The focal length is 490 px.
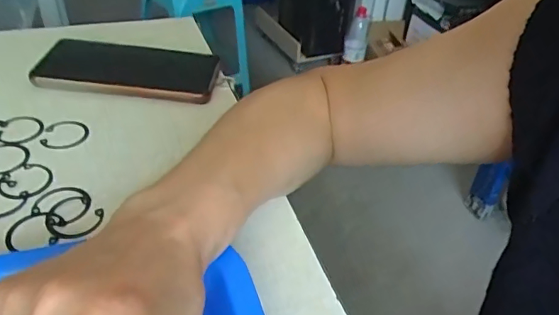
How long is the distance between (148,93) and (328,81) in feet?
0.52

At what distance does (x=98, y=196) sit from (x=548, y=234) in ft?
0.90

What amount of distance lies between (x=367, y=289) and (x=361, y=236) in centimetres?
12.9

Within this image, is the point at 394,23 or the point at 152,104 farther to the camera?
the point at 394,23

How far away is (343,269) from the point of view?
1203mm

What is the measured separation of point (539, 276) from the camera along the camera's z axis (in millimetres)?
214

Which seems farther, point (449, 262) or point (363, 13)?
point (363, 13)

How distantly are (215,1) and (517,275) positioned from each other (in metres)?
1.45

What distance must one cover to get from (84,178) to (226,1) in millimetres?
1327

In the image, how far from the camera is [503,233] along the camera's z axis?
1295mm

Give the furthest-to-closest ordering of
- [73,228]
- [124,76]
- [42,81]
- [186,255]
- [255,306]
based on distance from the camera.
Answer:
1. [124,76]
2. [42,81]
3. [73,228]
4. [255,306]
5. [186,255]

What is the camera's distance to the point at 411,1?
1.82m

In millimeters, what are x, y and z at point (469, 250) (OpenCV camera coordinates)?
(501, 244, 1283)

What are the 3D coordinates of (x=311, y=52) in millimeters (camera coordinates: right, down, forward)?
(124, -405, 1875)

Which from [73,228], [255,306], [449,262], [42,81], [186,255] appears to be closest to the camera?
[186,255]

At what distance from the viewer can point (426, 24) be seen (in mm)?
1856

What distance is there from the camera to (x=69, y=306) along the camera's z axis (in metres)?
0.16

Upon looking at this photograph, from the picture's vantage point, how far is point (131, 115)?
42.0 centimetres

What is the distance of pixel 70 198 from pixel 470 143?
0.859ft

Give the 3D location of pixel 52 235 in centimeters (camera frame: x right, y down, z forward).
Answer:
(-14.4, 4.9, 30.8)

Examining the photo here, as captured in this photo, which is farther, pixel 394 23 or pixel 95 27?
pixel 394 23

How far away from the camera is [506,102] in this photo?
0.862ft

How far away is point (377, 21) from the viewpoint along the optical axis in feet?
5.92
